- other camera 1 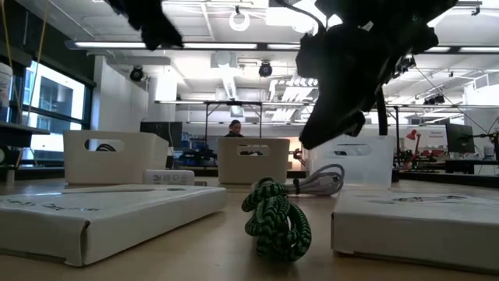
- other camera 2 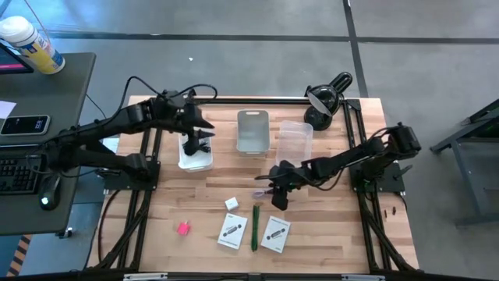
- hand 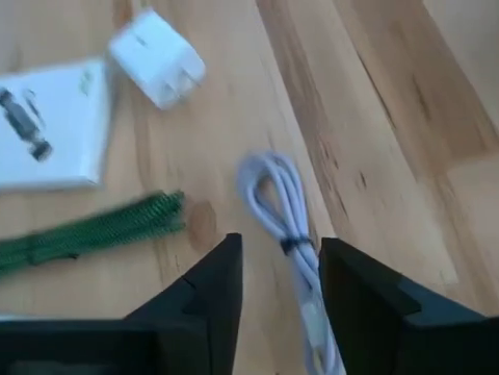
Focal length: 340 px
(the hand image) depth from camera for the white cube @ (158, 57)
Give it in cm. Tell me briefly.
About 19 centimeters from the camera.

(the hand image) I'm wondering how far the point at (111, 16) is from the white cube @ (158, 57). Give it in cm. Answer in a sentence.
They're about 10 centimeters apart.

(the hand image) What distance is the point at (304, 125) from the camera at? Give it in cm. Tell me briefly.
18 centimeters.

